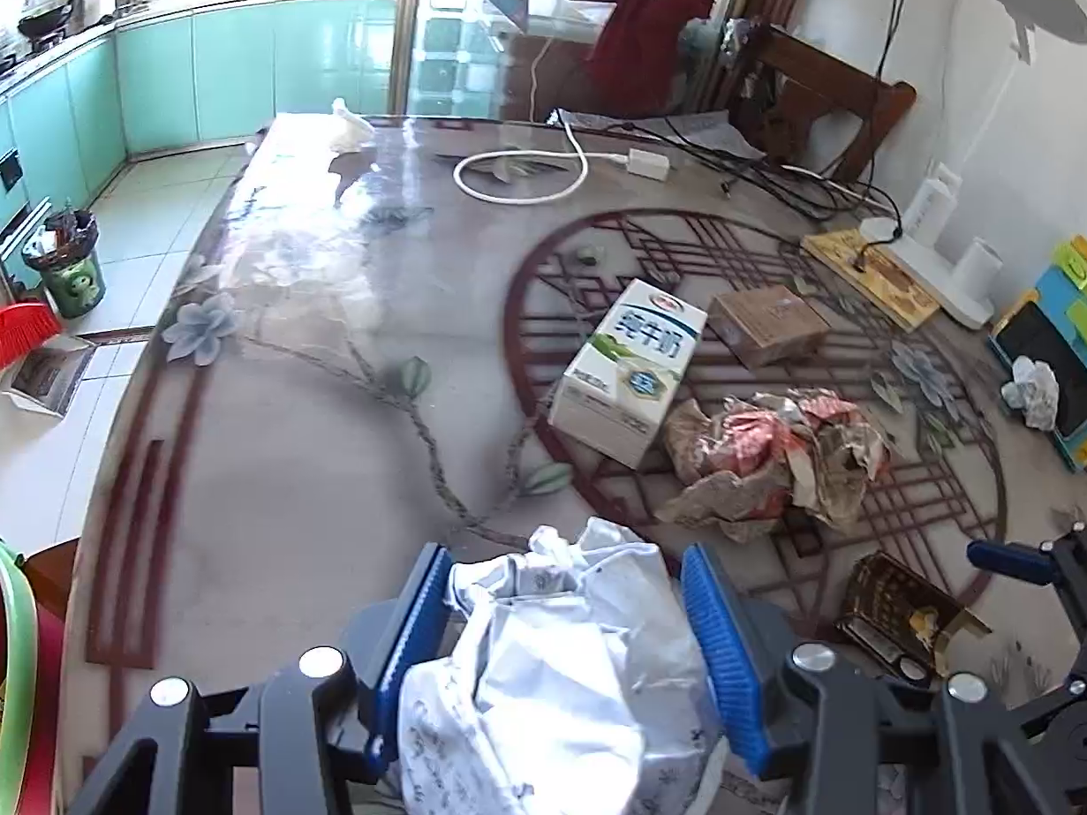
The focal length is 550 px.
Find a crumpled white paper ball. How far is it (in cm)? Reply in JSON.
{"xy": [557, 709], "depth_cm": 7.7}
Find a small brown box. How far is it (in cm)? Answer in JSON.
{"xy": [768, 321], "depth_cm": 36.9}
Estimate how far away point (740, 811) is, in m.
0.18
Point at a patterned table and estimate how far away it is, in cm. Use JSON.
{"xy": [266, 438], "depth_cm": 24.8}
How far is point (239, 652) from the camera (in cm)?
17.8
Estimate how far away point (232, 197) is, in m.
0.39
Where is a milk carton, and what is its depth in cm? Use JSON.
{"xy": [630, 370], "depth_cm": 27.6}
